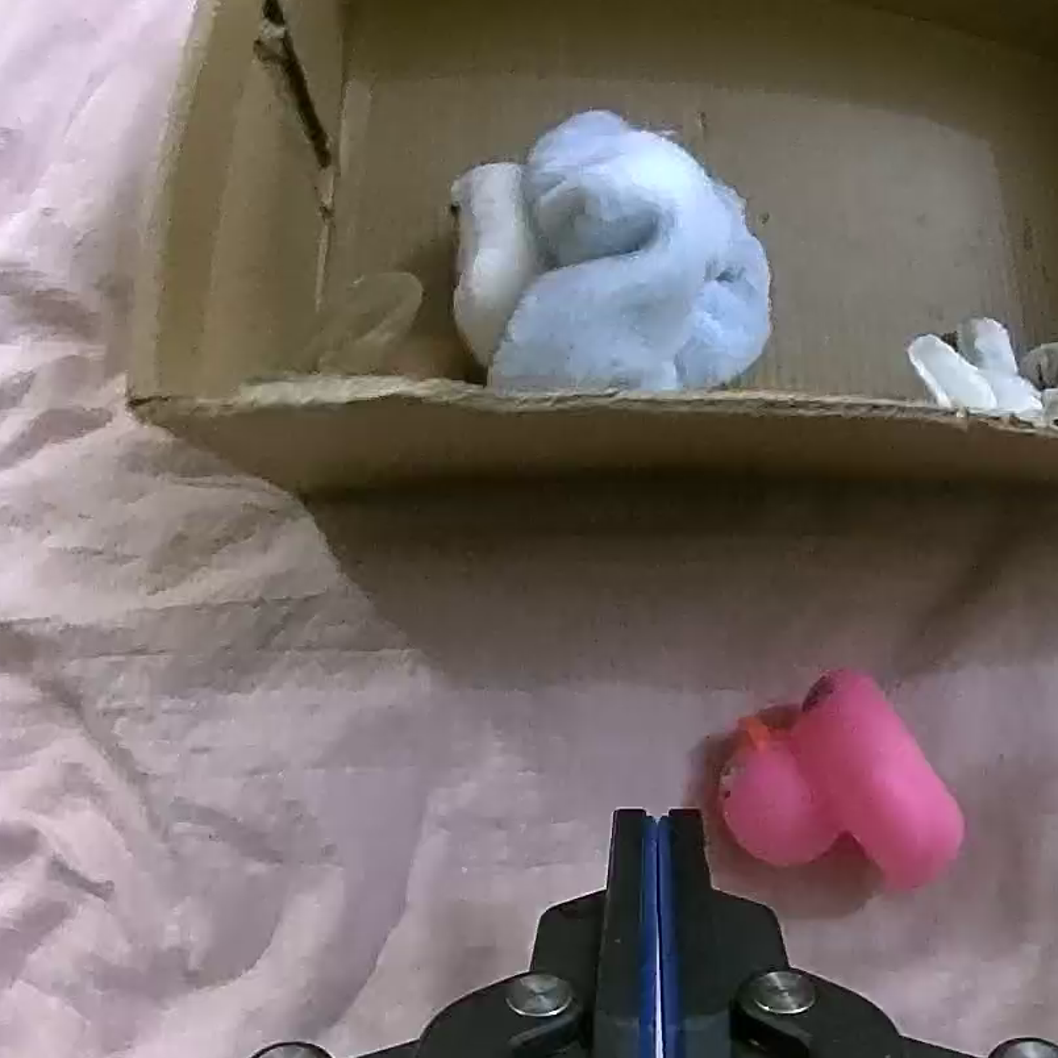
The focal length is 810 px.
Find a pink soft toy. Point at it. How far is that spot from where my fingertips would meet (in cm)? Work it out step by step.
Where the fingertips would meet: pixel (650, 828), depth ≈ 13.1 cm
Pink soft toy: pixel (827, 777), depth ≈ 15.0 cm
Ahead = object depth - fingertip depth = 15.0 - 13.1 = 1.9 cm
Right of the fingertips ≈ 3.3 cm
Down from the fingertips ≈ -0.4 cm
Straight-line distance = √(ahead² + right² + down²) = √(1.9² + 3.3² + (-0.4)²) = 3.8 cm
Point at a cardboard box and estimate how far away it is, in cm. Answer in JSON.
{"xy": [979, 75], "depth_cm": 22.4}
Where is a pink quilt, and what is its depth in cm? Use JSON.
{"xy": [153, 765], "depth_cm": 14.8}
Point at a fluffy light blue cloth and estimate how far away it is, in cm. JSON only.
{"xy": [650, 295], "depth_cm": 13.5}
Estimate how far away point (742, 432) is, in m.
0.126
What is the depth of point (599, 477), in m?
0.185
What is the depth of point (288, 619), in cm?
16.1
